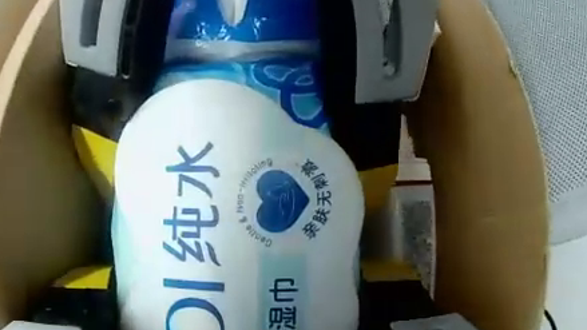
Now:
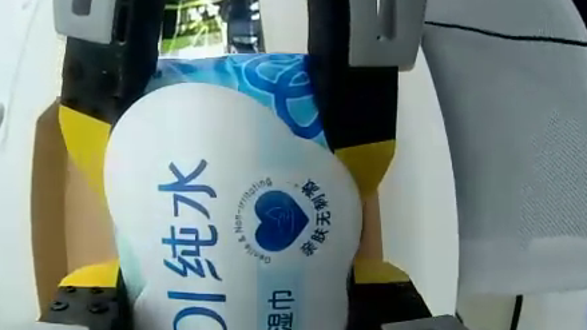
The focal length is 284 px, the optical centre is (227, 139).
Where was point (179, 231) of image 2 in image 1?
moved
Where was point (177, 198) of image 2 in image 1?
moved
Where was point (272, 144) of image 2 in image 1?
moved
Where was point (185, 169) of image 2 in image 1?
moved
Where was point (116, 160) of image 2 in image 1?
moved
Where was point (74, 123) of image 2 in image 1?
moved
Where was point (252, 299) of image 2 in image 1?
moved
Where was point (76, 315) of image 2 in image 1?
on the gripper
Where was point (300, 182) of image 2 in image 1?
moved
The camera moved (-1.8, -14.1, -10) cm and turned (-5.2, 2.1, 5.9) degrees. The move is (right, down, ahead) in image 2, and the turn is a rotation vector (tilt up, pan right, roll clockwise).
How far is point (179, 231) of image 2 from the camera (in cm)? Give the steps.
Same point in image 1: it moved, so can't triangulate
Depth by eye ≈ 7.4 cm
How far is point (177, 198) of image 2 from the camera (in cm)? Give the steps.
Same point in image 1: it moved, so can't triangulate
Depth by eye ≈ 7.5 cm
